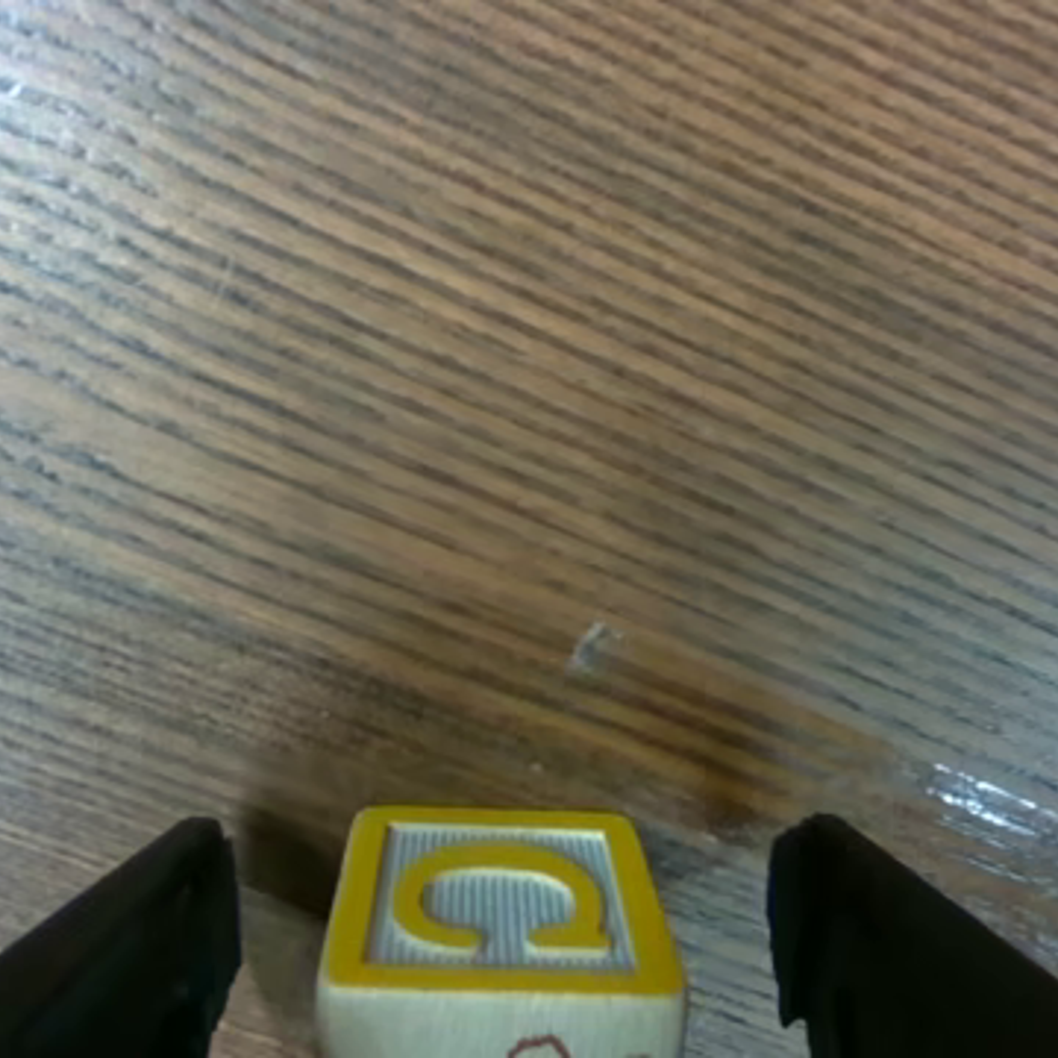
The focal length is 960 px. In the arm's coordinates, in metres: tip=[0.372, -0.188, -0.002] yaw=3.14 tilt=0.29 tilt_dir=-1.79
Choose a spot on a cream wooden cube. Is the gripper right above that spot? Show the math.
Cream wooden cube: pixel (501, 956)
Where the gripper would land: (512, 869)
Offset right in the picture ≈ -0.002 m
Offset up in the picture ≈ 0.001 m
Picture right, in the arm's axes = (cos(yaw), sin(yaw)) = (cos(3.14), sin(3.14)) = (-1.000, 0.002)
Picture up, in the arm's axes = (-sin(yaw), cos(yaw)) = (-0.002, -1.000)
Move = offset right * picture right + offset up * picture up = -0.002 * (-1.000, 0.002) + 0.001 * (-0.002, -1.000) = (0.002, -0.001) m
Target = tip + move = (0.372, -0.188) + (0.002, -0.001) = (0.374, -0.189) m
Distance to move = sqrt(0.002^2 + (-0.001)^2) = 0.002 m
Lined up (within 0.02 m)? 0.002 < 0.02, so yes
